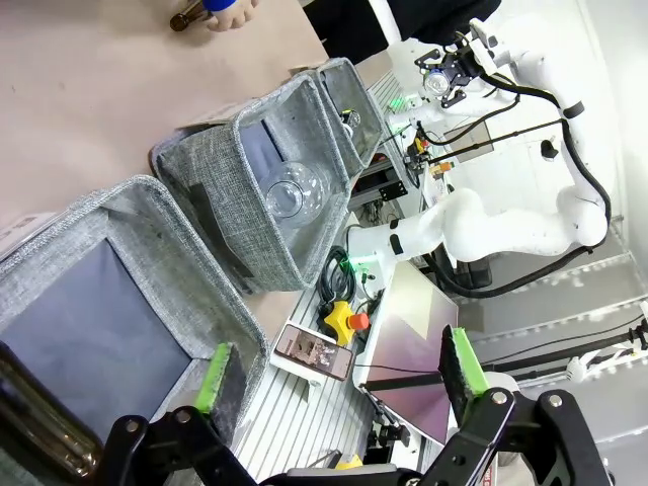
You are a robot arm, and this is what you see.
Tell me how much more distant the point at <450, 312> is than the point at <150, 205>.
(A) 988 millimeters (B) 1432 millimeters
A
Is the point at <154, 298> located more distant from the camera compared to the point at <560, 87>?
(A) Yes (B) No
B
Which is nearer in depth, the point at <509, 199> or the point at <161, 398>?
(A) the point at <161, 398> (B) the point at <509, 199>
A
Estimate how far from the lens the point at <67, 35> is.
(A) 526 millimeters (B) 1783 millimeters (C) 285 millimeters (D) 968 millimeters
C
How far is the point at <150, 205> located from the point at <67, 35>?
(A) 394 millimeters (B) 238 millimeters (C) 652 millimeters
B
